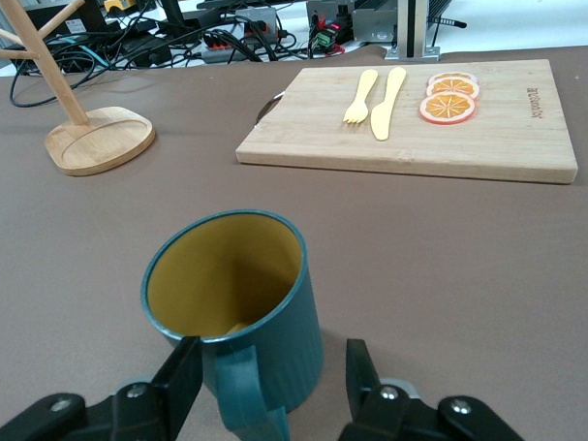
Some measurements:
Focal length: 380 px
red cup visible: False.
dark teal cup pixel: column 238, row 305
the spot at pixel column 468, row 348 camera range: 0.226 metres.
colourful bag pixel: Colourful bag not visible.
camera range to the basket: Not found.
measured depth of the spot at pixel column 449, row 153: 0.354 metres.
